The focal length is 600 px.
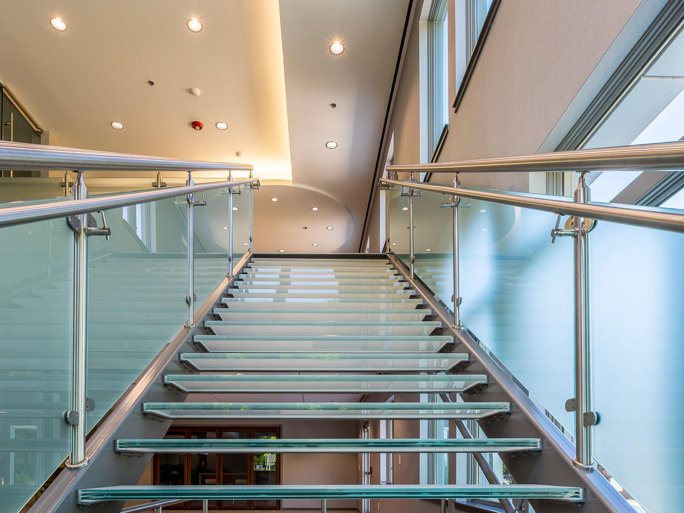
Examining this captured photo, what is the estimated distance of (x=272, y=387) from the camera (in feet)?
8.61

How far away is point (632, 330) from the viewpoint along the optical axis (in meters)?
1.48

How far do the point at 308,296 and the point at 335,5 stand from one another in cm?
358

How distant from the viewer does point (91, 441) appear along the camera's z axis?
1.86 meters

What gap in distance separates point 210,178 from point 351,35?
18.4ft

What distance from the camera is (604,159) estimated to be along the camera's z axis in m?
1.27

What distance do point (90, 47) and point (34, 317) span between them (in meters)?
7.00

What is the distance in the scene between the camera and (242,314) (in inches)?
146

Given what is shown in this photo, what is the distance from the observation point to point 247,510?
13806 mm

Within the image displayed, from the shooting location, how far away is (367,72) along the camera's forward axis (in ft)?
26.0

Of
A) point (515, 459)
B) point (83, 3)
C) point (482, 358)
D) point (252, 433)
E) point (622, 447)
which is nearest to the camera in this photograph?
point (622, 447)

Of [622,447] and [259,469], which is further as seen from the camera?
[259,469]

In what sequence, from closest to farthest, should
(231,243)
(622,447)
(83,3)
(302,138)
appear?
(622,447), (231,243), (83,3), (302,138)

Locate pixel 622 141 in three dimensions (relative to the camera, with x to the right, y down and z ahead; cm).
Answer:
(115, -47, 249)

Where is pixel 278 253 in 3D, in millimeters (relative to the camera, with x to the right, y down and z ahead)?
(-610, -29, 5820)

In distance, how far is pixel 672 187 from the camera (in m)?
2.00

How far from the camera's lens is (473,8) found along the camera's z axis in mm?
4534

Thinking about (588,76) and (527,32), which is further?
(527,32)

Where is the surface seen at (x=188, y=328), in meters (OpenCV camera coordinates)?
(-0.79, 0.37, 3.08)

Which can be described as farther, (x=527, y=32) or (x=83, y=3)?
(x=83, y=3)

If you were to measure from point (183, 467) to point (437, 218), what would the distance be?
485 inches

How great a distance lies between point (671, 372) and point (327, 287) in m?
3.45

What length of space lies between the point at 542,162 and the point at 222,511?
1336 centimetres
